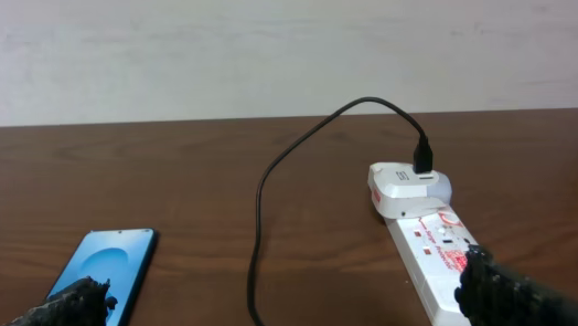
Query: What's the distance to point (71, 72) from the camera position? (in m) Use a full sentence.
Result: Along the camera's viewing axis, point (71, 72) is 0.570 m out.
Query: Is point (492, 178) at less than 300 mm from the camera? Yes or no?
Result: no
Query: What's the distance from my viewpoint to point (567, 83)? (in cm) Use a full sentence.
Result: The camera is separated from point (567, 83) by 61.6 cm.
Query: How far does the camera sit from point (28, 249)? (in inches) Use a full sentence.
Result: Point (28, 249) is at a depth of 13.0 in.
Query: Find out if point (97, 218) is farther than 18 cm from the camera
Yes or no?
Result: yes
